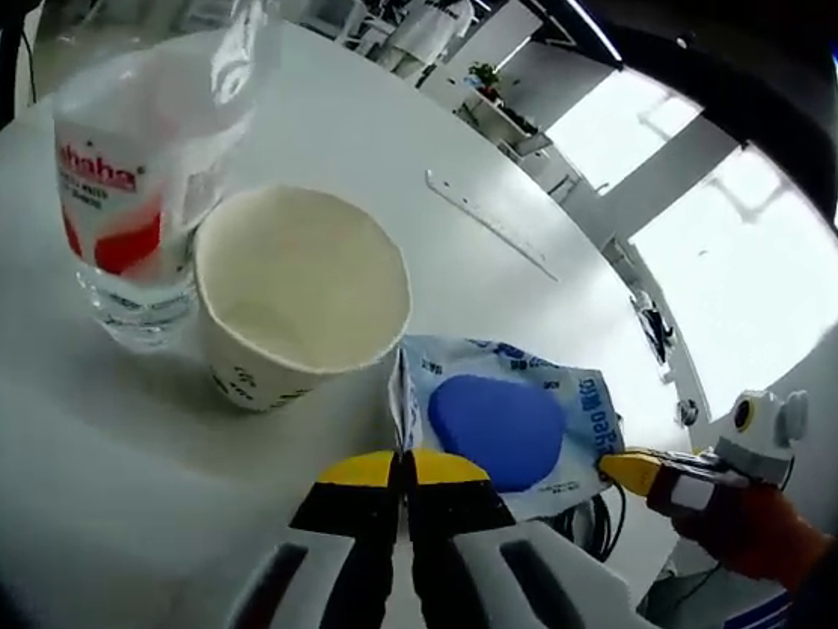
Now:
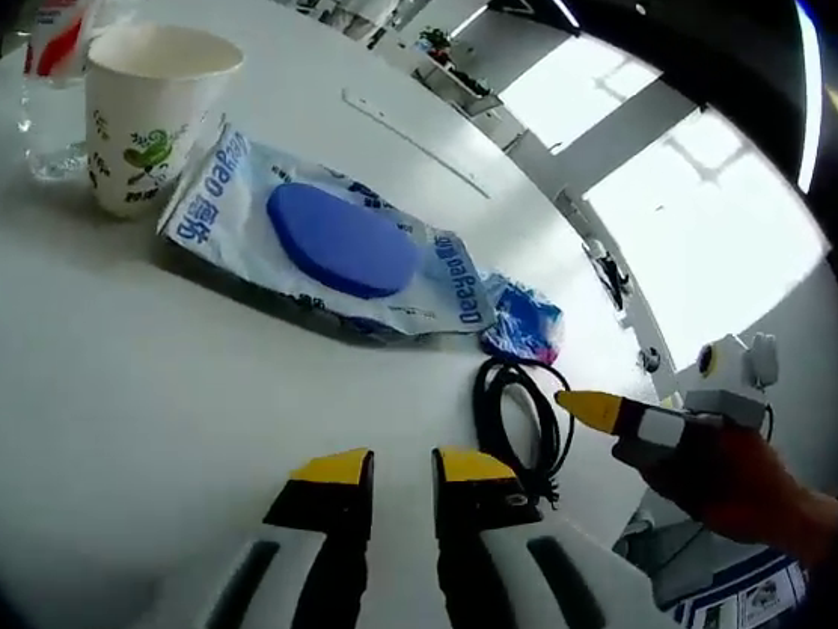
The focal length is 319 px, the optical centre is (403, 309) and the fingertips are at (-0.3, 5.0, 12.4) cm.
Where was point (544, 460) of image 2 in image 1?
[596, 546]
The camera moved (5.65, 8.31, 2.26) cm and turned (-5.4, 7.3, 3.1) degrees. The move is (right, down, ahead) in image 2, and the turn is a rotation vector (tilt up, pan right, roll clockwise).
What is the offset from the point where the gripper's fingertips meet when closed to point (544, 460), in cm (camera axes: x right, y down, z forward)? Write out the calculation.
In image 1: (596, 546)
Lens distortion: too large to triangulate
Depth by eye ≈ 22.0 cm
Right of the camera ≈ 11.5 cm
Down from the camera ≈ 12.3 cm
From the fingertips = (right, down, depth) - fingertips = (11.5, 12.3, 22.0) - (-0.3, 5.0, 12.4) = (11.8, 7.3, 9.6) cm
Would closing now pinch that exact spot? no
